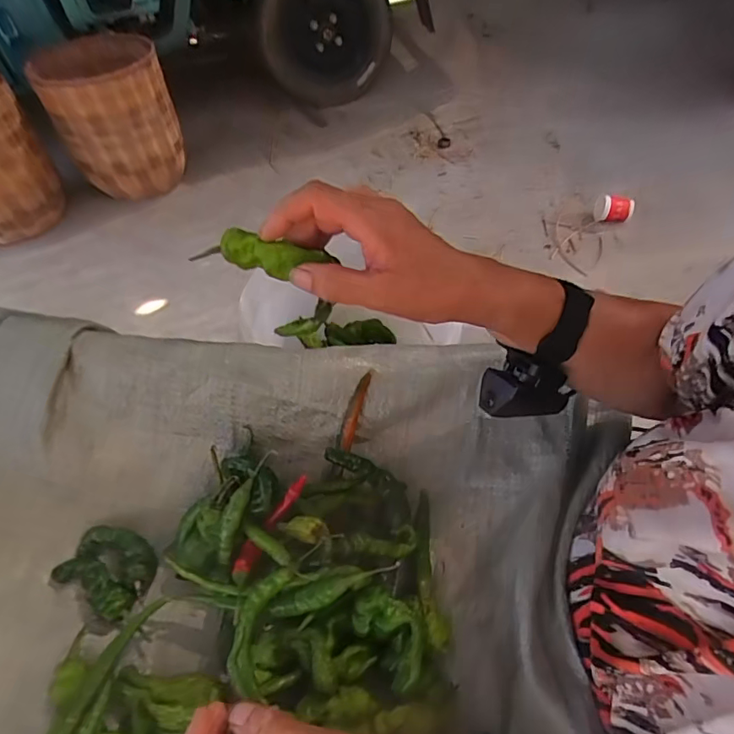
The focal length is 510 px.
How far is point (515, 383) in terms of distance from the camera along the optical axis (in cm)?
35.8

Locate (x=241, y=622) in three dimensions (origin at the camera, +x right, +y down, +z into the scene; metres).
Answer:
(-0.083, 0.169, 0.330)

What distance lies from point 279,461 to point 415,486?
0.406 feet

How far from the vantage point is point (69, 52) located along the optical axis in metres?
1.472

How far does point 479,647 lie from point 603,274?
1.290m

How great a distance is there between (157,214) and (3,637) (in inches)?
60.76

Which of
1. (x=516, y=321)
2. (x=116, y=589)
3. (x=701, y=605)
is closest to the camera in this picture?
(x=701, y=605)

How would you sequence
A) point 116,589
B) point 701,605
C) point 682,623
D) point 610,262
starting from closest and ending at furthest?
point 701,605 → point 682,623 → point 116,589 → point 610,262

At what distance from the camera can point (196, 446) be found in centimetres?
44.4

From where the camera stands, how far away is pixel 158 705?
12.76 inches

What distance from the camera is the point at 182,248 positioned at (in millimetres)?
1744

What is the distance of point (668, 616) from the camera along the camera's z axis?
0.871ft

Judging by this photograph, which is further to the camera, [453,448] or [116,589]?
[453,448]

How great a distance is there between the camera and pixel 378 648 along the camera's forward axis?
1.129ft

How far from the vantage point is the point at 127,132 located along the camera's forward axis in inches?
58.08

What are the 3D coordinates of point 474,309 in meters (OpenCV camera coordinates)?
(0.070, -0.037, 0.326)

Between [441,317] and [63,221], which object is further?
[63,221]

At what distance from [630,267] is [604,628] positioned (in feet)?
4.313

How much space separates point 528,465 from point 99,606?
350mm

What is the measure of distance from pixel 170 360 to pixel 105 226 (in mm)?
1459

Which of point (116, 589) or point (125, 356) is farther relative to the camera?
point (125, 356)

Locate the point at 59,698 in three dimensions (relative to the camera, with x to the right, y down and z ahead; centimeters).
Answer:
(-20.2, 21.9, 33.3)

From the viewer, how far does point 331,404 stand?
17.67 inches
